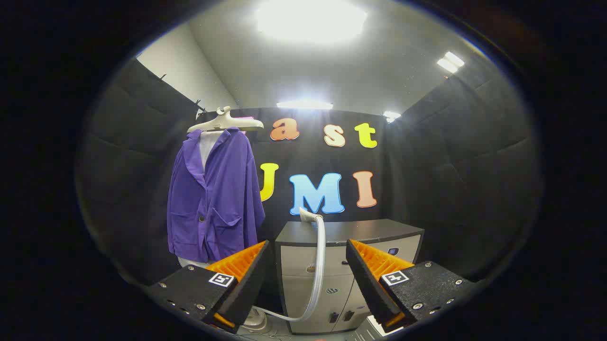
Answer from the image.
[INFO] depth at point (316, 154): 108.5 cm
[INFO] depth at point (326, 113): 123.1 cm
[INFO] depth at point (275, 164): 104.0 cm
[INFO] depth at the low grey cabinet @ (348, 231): 53.2 cm
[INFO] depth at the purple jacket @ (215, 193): 44.7 cm
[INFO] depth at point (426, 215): 71.1 cm
